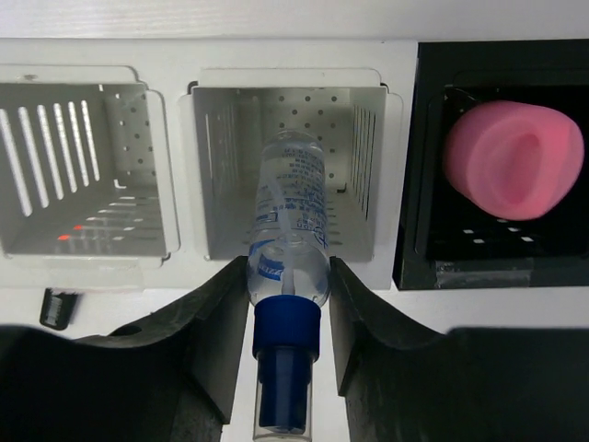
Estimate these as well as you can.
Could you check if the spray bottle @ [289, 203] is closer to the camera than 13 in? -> yep
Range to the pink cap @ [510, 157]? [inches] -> 4.9 in
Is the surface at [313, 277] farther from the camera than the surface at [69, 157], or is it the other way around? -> the surface at [69, 157]
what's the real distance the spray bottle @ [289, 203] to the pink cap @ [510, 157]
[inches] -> 3.3 in
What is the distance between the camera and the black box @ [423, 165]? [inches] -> 5.8 in
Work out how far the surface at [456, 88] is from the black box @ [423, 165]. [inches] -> 1.2 in
